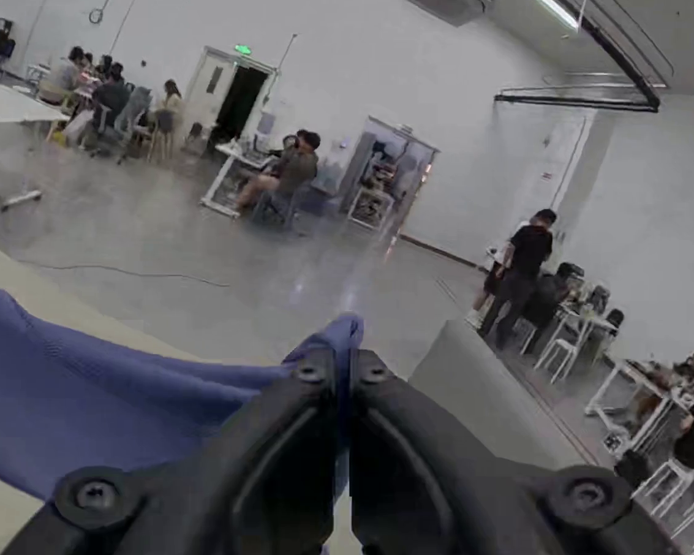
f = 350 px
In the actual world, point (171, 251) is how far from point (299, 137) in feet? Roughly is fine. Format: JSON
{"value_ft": 7}
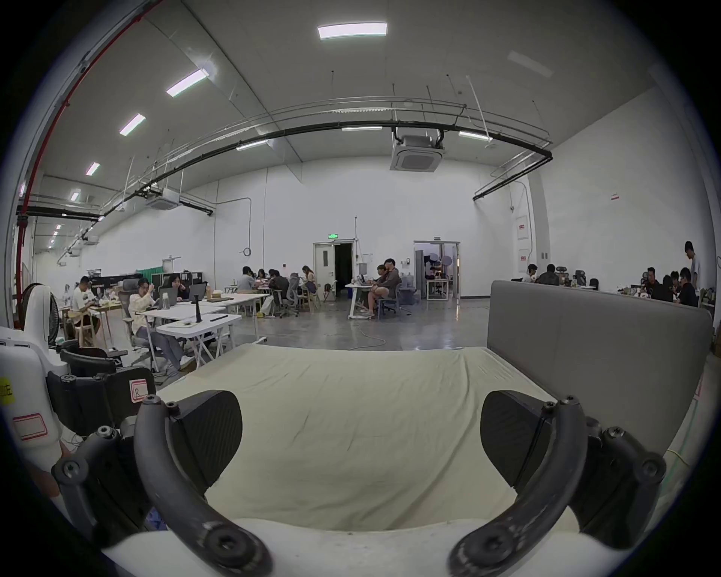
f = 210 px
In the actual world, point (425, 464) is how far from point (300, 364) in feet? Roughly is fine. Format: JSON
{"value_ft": 3}
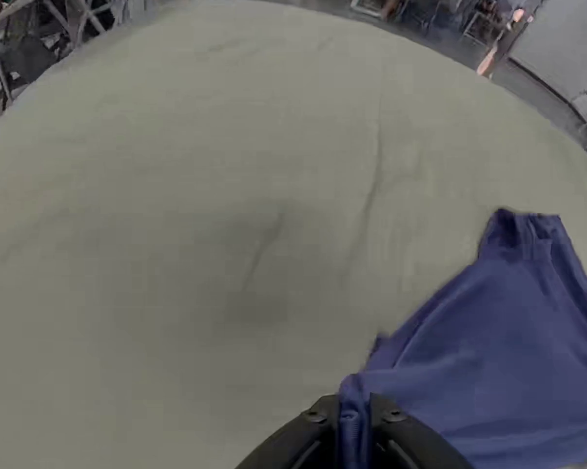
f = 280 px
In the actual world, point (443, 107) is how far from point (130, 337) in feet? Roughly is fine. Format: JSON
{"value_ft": 2}
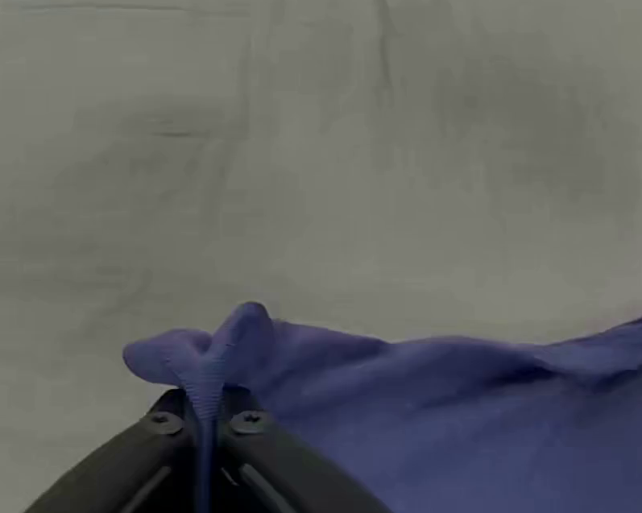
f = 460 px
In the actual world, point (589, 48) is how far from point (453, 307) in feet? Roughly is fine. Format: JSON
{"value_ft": 1}
